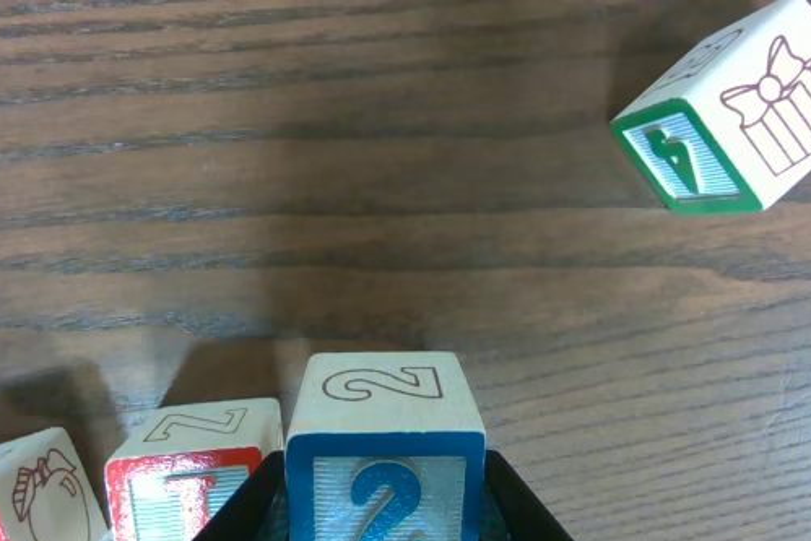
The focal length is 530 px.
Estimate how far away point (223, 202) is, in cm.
12.4
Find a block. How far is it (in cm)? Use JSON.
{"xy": [759, 103], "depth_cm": 10.2}
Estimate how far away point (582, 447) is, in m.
0.14
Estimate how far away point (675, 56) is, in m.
0.13
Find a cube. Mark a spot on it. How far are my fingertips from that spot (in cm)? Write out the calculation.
Where the fingertips would meet: pixel (374, 479), depth ~ 9.5 cm
Cube: pixel (189, 455), depth ~ 10.0 cm
Forward = object depth - fingertip depth = 10.0 - 9.5 = 0.5 cm
Right of the fingertips ~ -3.5 cm
Down from the fingertips ~ -0.3 cm
Distance = sqrt(forward**2 + right**2 + down**2) = sqrt(0.5**2 + (-3.5)**2 + (-0.3)**2) = 3.5 cm
